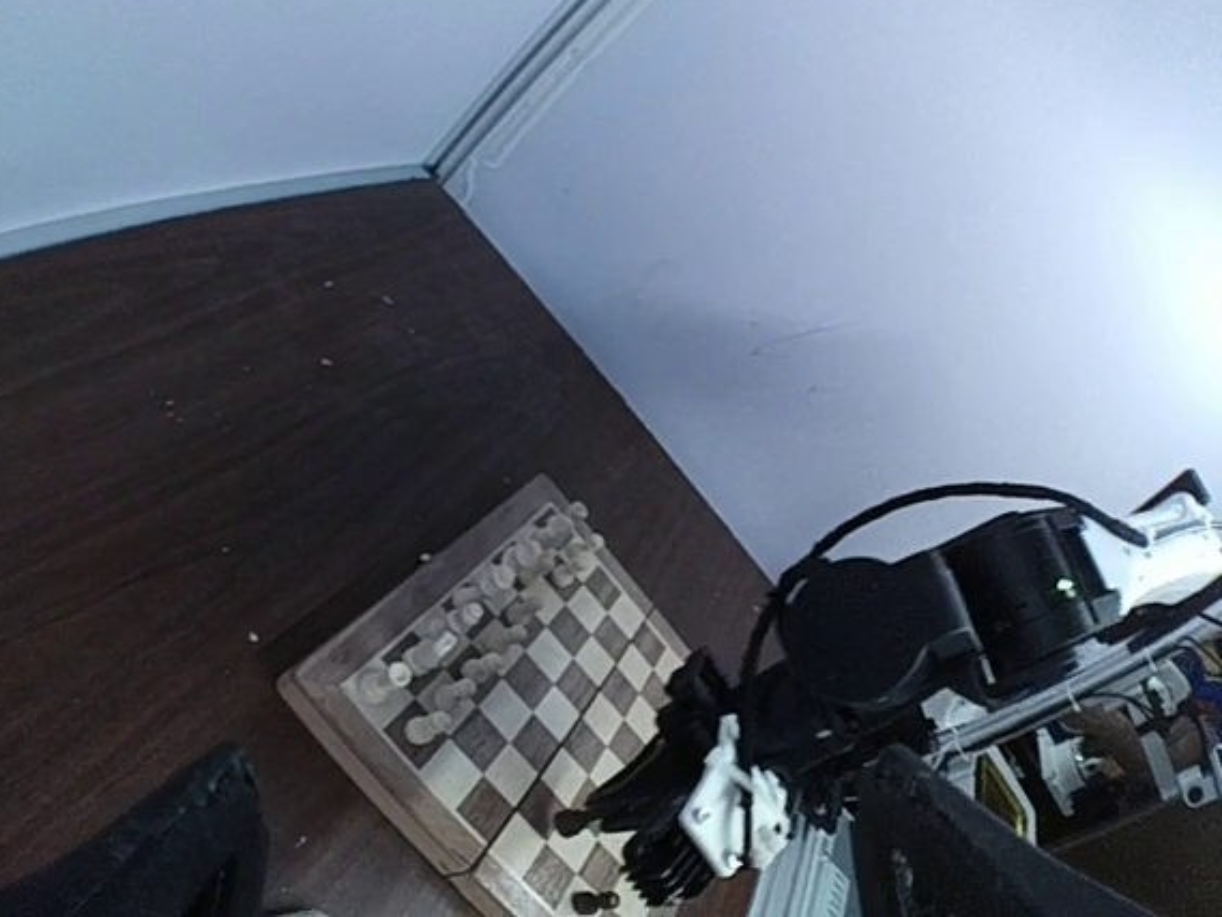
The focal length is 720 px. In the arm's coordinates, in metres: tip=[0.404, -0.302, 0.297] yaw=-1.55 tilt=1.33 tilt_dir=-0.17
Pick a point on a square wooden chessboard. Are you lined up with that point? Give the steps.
Square wooden chessboard: at (565, 711)
Where the gripper would land if lowered straight down: (161, 906)
Gap right in the picture ≈ 0.214 m
Gap up in the picture ≈ 0.176 m
Picture right, in the arm's axes = (cos(yaw), sin(yaw)) = (cos(-1.55), sin(-1.55)) = (0.021, -1.000)
Picture up, in the arm's axes = (-sin(yaw), cos(yaw)) = (1.000, 0.021)
Move = gap right · picture right + gap up · picture up = 0.214 · (0.021, -1.000) + 0.176 · (1.000, 0.021) = (0.180, -0.210) m
New position = tip + move = (0.404, -0.302) + (0.180, -0.210) = (0.584, -0.512) m
Distance to move = √(0.180² + (-0.210)²) = 0.277 m
Lined up (within 0.02 m)? 0.277 ≥ 0.02, so no
